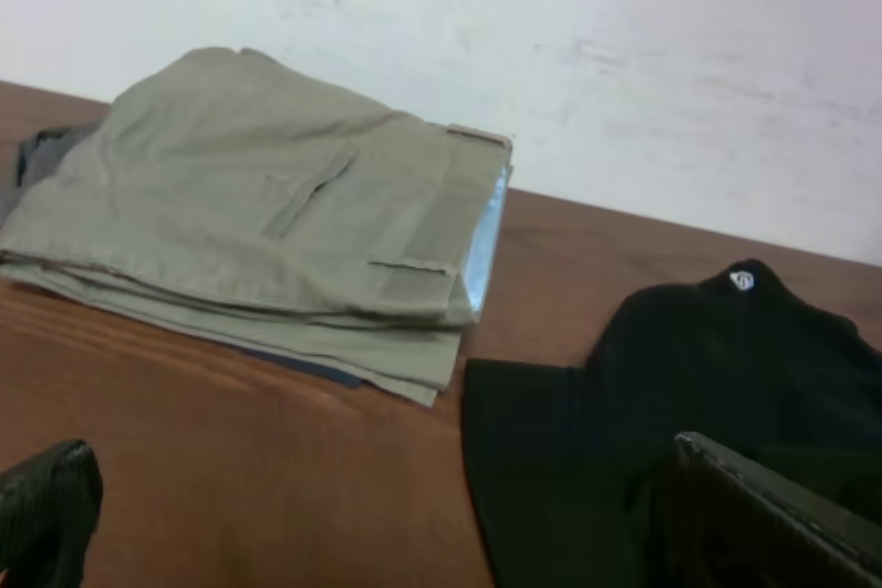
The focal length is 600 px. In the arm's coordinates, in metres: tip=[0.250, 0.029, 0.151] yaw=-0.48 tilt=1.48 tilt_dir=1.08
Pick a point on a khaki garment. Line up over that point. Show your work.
Khaki garment: pixel (256, 214)
Going straight down, the gripper lands: below the picture
Gap right in the picture: about -0.059 m
Gap up in the picture: about 0.266 m
Picture right, in the arm's axes = (cos(yaw), sin(yaw)) = (cos(-0.48), sin(-0.48)) = (0.887, -0.462)
Picture up, in the arm's axes = (-sin(yaw), cos(yaw)) = (0.462, 0.887)
Move = gap right * picture right + gap up * picture up = -0.059 * (0.887, -0.462) + 0.266 * (0.462, 0.887) = (0.071, 0.263) m
Goal = tip + move = (0.250, 0.029) + (0.071, 0.263) = (0.321, 0.292) m
Distance to move = sqrt(0.071^2 + 0.263^2) = 0.272 m
Lined up to begin with (within 0.02 m)? 0.272 >= 0.02, so no
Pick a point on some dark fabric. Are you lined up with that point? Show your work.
Dark fabric: pixel (721, 361)
Going straight down, the gripper lands: below the picture
Gap right in the picture: about 0.257 m
Gap up in the picture: about 0.240 m
Picture right, in the arm's axes = (cos(yaw), sin(yaw)) = (cos(-0.48), sin(-0.48)) = (0.887, -0.462)
Picture up, in the arm's axes = (-sin(yaw), cos(yaw)) = (0.462, 0.887)
Move = gap right * picture right + gap up * picture up = 0.257 * (0.887, -0.462) + 0.240 * (0.462, 0.887) = (0.339, 0.094) m
Goal = tip + move = (0.250, 0.029) + (0.339, 0.094) = (0.589, 0.123) m
Distance to move = sqrt(0.339^2 + 0.094^2) = 0.352 m
Lined up (within 0.02 m)? 0.352 >= 0.02, so no
